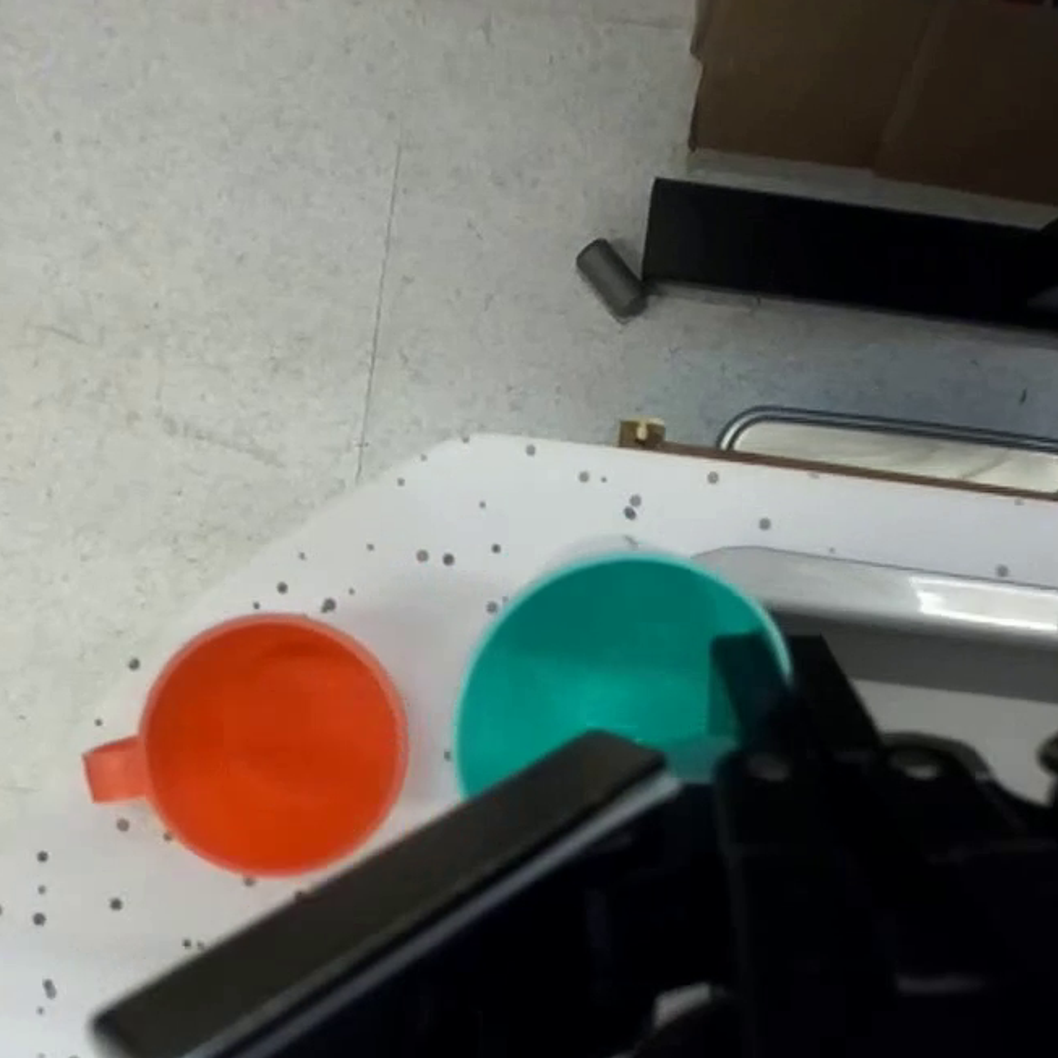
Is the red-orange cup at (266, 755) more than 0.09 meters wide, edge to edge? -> No
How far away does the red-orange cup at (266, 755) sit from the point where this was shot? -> About 27.6 centimeters
